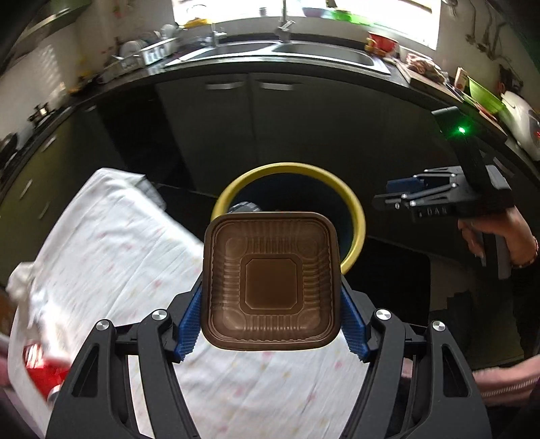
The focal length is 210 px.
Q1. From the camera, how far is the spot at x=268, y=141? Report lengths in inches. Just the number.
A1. 27

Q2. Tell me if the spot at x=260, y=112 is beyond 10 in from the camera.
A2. Yes

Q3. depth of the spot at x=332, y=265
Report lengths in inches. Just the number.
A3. 4

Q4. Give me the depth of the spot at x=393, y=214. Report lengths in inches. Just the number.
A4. 30

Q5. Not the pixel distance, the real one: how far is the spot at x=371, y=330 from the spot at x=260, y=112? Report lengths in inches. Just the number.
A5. 26

